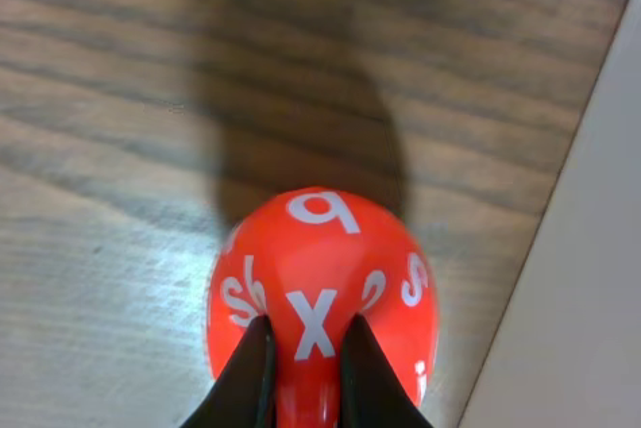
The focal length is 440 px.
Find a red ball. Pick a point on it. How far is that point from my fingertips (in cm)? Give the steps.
Where the fingertips would meet: at (296, 341), depth ~ 9.5 cm
Red ball: at (321, 263), depth ~ 8.5 cm
Ahead = object depth - fingertip depth = 8.5 - 9.5 = -1.0 cm
Right of the fingertips ~ 0.5 cm
Down from the fingertips ~ -1.9 cm
Total distance = sqrt(ahead**2 + right**2 + down**2) = sqrt((-1.0)**2 + 0.5**2 + (-1.9)**2) = 2.2 cm
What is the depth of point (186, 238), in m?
0.14
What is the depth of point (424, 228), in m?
0.14
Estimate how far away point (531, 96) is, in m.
0.13
